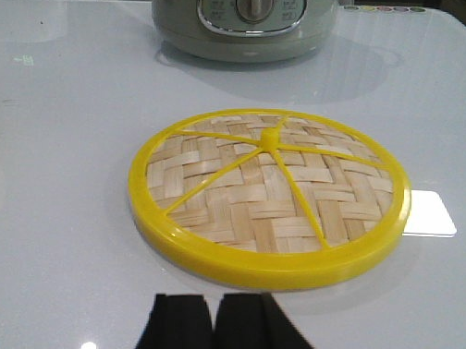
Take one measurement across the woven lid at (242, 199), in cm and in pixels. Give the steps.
True size ≈ 20.6 cm
Edge pixels: (131, 199), (409, 199)
Apparent size = 409 − 131 = 278 px
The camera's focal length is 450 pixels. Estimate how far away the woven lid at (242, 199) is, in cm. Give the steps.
Distance = focal length × true size / apparent size = 450 × 20.6 / 278 = 33.3 cm
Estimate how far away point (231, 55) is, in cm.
54.8
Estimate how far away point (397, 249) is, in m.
0.33
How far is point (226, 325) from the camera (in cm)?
10.0
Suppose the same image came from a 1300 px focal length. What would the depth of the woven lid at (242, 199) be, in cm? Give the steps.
Distance = focal length × true size / apparent size = 1300 × 20.6 / 278 = 96.3 cm
